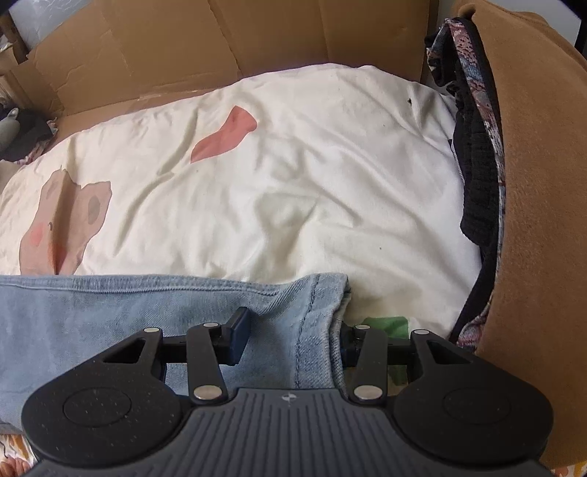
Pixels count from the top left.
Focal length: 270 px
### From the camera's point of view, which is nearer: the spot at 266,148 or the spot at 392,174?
The spot at 392,174 is closest.

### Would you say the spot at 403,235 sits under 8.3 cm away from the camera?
nope

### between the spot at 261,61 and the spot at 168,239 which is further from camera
The spot at 261,61 sits farther back.

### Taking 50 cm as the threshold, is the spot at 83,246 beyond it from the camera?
nope

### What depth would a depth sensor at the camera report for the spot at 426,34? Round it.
19 cm from the camera.

